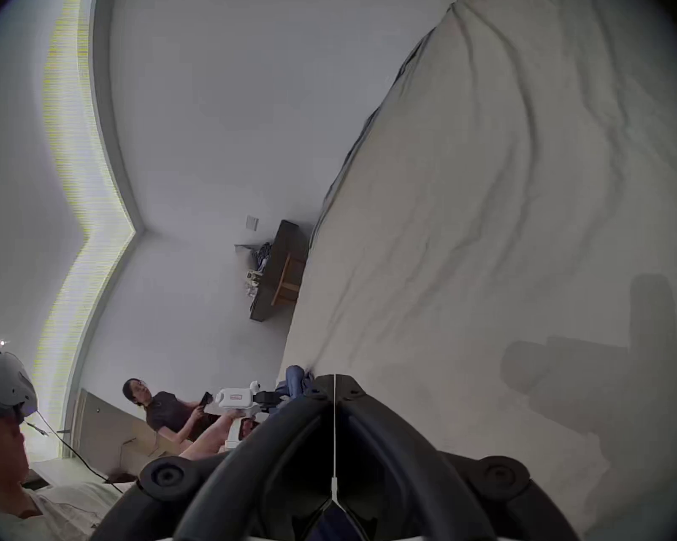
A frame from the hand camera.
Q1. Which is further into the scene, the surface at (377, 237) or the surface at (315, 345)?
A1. The surface at (315, 345)

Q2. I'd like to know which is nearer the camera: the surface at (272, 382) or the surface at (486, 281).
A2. The surface at (486, 281)

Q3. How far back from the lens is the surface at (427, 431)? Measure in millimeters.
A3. 216 mm

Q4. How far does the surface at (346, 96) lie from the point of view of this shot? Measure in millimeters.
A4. 1053 mm

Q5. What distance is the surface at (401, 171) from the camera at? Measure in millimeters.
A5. 543 mm

